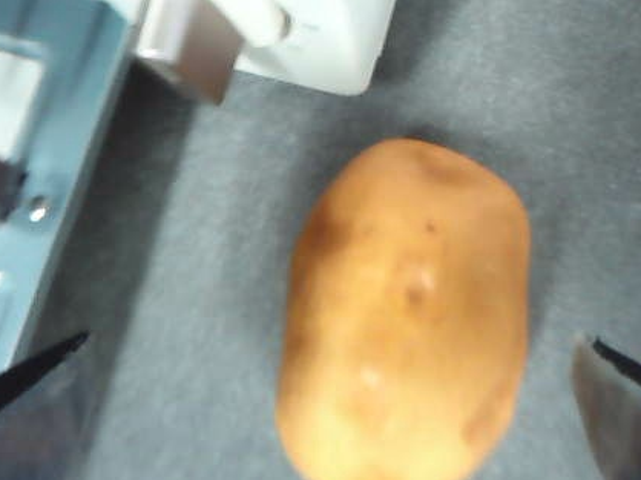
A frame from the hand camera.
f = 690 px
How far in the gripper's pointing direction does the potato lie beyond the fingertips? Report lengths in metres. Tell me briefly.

Still 0.027 m.

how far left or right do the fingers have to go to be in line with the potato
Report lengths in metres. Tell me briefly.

0.014 m right, approximately.

